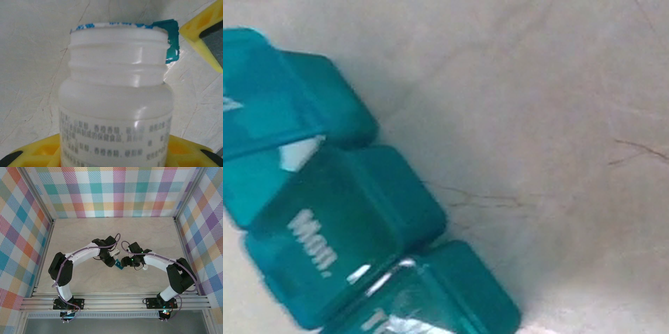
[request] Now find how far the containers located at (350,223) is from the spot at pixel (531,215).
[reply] Around 4.0 centimeters, point to point.
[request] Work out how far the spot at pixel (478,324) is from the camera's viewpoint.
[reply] Estimated at 11.1 centimeters.
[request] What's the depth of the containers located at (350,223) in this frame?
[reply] The depth is 11.9 centimeters.
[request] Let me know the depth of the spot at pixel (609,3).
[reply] About 11.0 centimeters from the camera.
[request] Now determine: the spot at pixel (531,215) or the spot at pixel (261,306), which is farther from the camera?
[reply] The spot at pixel (261,306) is further away.
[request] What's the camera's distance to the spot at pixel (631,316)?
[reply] It's 11.5 centimeters away.
